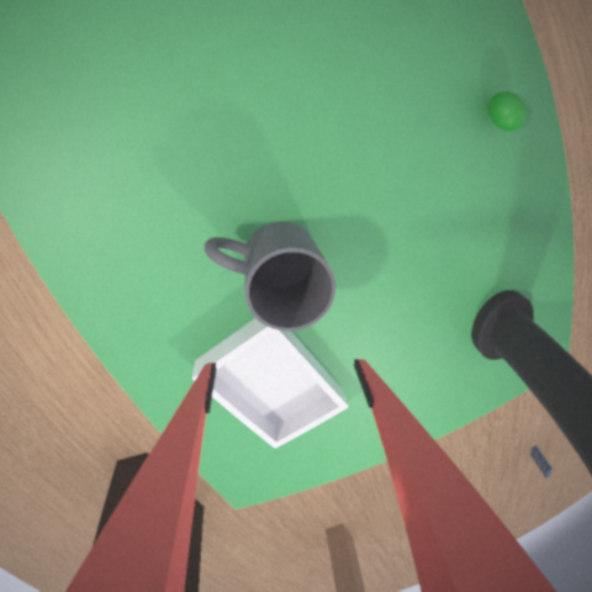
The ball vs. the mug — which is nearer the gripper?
the mug
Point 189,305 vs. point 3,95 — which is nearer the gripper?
point 189,305
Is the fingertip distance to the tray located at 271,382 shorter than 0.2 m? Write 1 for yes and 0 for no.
0
